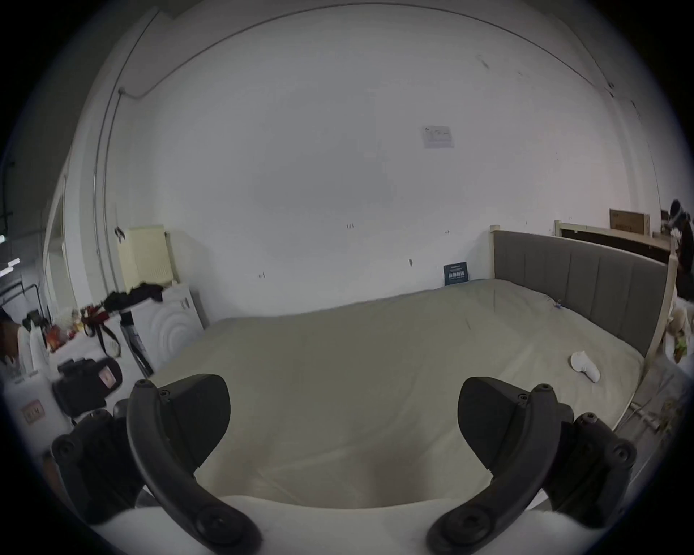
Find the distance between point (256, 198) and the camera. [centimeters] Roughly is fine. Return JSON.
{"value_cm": 119}
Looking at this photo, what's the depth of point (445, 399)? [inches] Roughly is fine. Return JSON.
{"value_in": 17}
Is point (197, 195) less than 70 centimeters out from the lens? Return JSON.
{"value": false}
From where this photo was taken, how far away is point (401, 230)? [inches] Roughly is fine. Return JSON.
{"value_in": 48}
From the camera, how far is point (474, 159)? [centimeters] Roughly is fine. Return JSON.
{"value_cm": 107}
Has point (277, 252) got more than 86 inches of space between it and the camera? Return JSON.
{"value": false}
